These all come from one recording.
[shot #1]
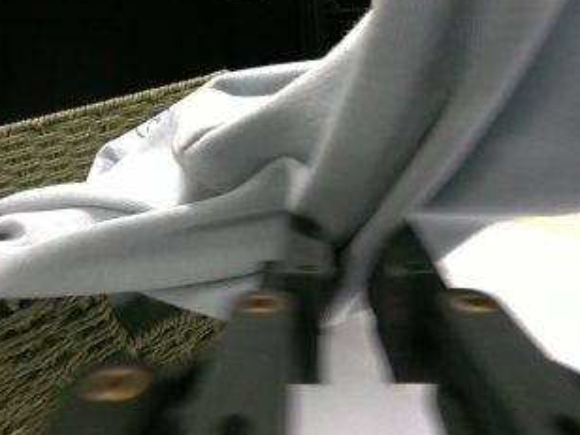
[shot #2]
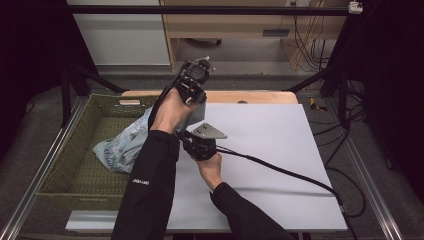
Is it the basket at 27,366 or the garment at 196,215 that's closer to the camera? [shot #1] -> the garment
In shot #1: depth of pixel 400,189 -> about 9.1 cm
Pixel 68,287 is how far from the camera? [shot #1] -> about 11.4 cm
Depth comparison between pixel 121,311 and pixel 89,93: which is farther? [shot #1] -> pixel 89,93
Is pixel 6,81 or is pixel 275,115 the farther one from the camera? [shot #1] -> pixel 6,81
